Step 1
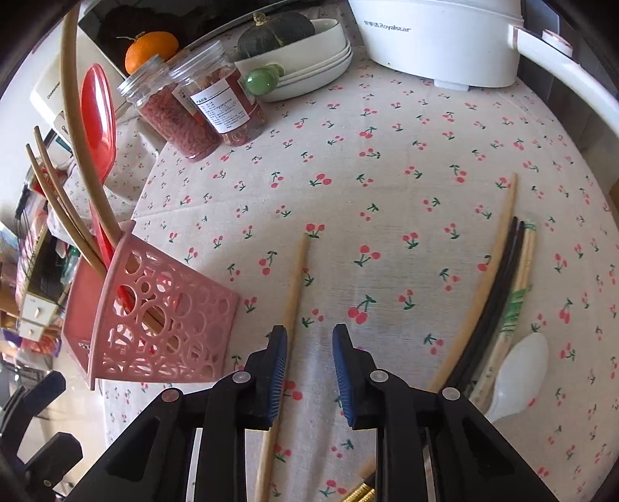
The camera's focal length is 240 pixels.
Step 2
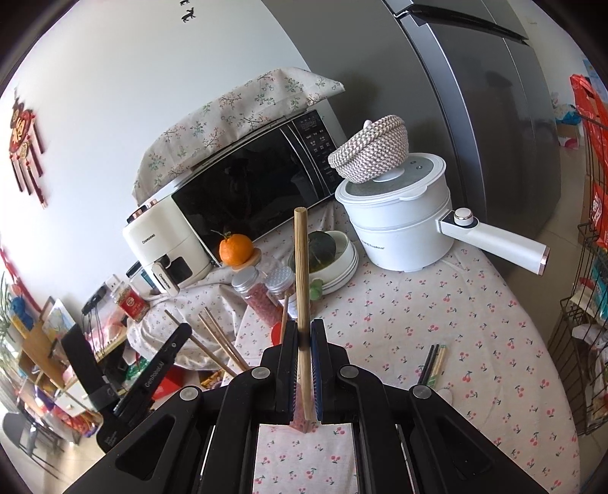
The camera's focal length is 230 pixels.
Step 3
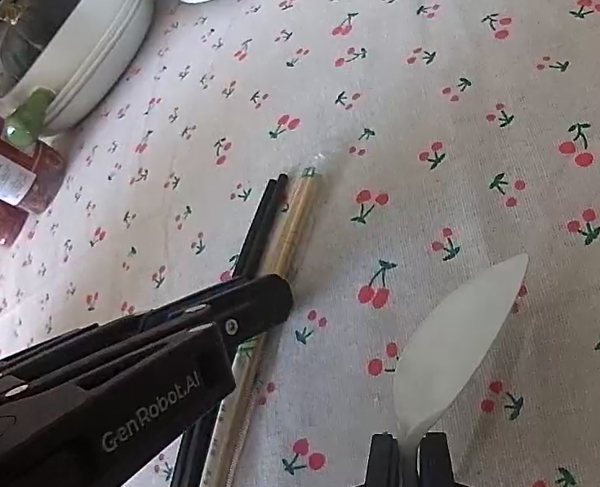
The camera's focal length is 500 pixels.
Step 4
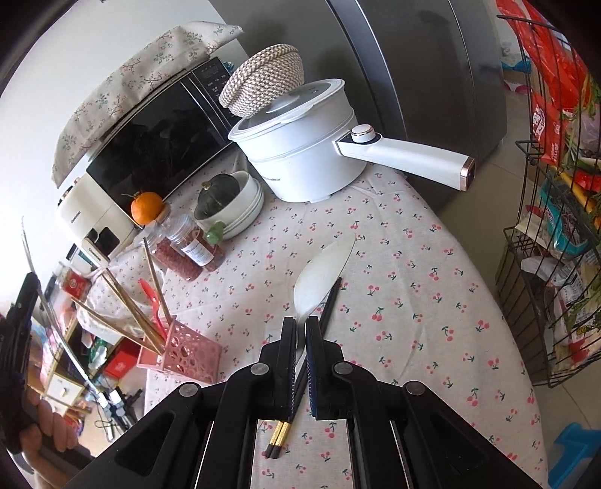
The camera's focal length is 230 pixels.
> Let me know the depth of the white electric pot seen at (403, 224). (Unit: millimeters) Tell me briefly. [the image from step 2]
Depth: 370 mm.
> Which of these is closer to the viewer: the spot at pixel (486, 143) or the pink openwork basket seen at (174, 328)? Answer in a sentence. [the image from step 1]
The pink openwork basket seen at (174, 328) is the nearer one.
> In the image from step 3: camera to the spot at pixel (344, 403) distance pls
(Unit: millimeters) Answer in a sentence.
The depth is 163 mm.
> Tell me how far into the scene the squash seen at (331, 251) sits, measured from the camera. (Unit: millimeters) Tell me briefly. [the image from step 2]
About 502 mm.
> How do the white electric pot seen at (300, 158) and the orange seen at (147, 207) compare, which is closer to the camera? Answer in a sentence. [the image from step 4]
The closer one is the white electric pot.
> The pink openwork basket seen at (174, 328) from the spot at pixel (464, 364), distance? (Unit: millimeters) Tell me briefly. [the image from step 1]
Roughly 159 mm in a straight line.
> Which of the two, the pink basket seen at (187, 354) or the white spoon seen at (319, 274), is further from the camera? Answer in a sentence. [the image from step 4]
That would be the pink basket.
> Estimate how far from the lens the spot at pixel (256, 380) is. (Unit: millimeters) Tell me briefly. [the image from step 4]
About 70 mm.
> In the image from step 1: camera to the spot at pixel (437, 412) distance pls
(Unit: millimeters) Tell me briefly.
63 mm, roughly.
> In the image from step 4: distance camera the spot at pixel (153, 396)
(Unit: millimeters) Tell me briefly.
Roughly 323 mm.
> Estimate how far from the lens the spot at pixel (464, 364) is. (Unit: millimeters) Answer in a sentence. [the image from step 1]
It's roughly 104 mm from the lens.
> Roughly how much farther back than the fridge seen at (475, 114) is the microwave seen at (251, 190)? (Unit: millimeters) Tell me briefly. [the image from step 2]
By about 271 mm.
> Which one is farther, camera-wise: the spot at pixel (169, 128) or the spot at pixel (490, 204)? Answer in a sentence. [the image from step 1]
It would be the spot at pixel (169, 128).
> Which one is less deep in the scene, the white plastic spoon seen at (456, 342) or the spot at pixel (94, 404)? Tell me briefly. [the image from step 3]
Going with the spot at pixel (94, 404).
